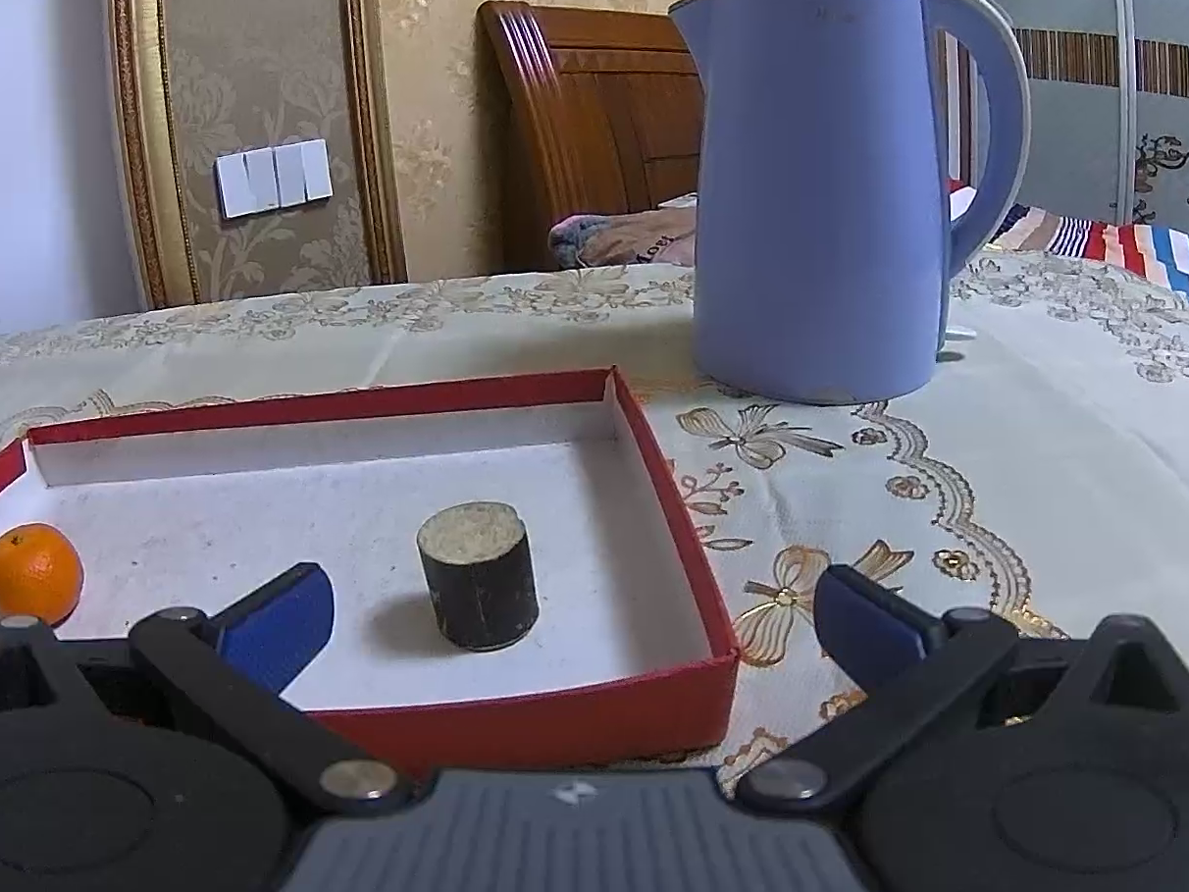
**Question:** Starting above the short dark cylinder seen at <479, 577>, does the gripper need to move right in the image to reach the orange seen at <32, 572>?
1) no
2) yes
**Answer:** 1

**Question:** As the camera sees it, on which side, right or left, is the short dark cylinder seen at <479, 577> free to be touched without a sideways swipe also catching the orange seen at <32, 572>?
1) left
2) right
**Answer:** 2

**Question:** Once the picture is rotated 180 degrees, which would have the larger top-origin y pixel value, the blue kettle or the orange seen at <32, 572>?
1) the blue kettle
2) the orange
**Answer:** 1

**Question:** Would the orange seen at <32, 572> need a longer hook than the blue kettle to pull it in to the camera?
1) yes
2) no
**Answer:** 2

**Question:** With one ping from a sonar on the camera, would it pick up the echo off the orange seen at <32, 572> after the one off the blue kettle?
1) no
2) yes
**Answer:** 1

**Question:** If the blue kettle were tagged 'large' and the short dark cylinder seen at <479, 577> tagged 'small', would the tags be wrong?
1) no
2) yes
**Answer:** 1

